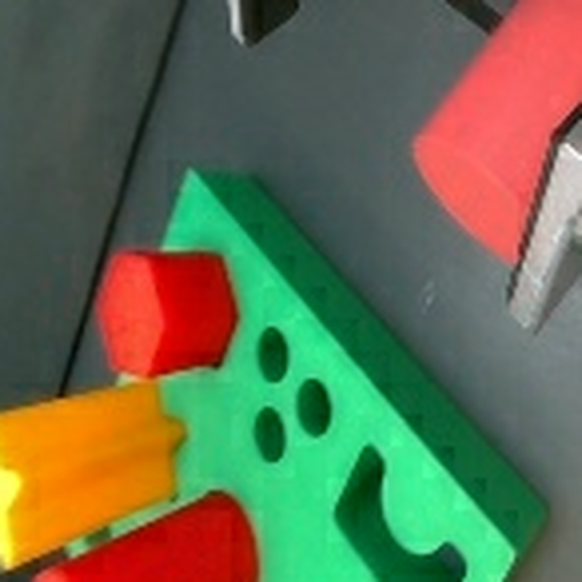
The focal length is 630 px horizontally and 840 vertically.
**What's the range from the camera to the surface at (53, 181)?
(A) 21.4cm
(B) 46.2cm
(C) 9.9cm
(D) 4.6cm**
B

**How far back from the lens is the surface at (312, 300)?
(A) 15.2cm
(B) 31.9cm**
B

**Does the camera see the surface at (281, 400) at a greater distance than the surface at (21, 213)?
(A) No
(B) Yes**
A

